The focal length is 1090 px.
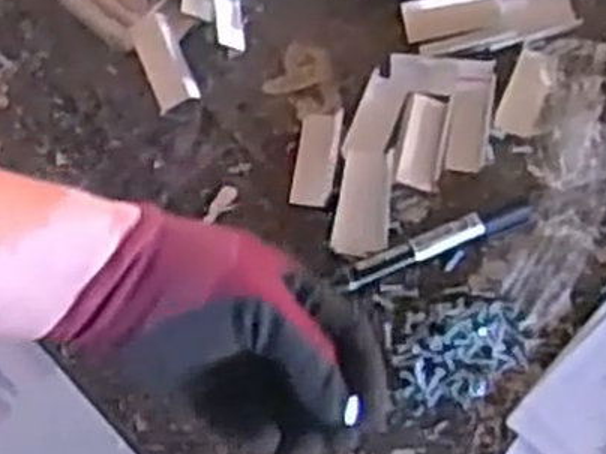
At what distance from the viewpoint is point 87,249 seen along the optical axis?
48.5 cm

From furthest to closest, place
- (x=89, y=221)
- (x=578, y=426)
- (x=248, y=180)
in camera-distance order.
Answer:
1. (x=248, y=180)
2. (x=578, y=426)
3. (x=89, y=221)

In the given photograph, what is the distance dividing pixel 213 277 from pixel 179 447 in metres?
0.215

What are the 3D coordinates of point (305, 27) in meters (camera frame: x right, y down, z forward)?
(0.002, -0.148, 0.806)

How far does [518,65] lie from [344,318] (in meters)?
0.305

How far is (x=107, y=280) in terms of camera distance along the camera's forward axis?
491mm

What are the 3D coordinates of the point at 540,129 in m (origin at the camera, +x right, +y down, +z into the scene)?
(0.161, -0.067, 0.759)

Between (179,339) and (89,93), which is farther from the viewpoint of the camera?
(89,93)

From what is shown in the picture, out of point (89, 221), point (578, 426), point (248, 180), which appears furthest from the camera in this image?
point (248, 180)

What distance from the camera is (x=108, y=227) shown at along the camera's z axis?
496 millimetres

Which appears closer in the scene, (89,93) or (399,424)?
(399,424)

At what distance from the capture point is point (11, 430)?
26.25 inches

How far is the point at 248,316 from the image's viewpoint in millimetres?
499

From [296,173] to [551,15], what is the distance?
0.220 m

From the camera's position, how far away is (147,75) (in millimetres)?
787

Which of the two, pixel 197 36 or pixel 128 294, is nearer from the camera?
pixel 128 294

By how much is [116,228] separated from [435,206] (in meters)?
0.298

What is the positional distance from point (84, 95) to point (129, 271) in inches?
12.55

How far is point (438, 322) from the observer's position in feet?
2.326

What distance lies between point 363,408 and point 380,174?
0.822ft

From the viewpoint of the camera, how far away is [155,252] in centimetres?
50.4

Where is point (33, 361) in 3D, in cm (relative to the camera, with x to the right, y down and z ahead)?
(-16.7, 8.4, 67.3)

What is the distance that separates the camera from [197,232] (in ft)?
1.712
